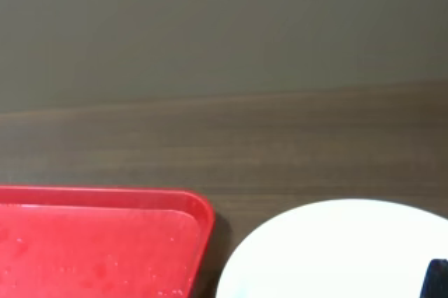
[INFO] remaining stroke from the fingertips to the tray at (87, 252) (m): 0.23
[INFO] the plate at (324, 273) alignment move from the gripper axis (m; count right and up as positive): (0.08, -0.16)
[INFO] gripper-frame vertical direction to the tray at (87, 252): down
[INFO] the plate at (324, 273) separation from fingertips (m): 0.25
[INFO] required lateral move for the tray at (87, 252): left
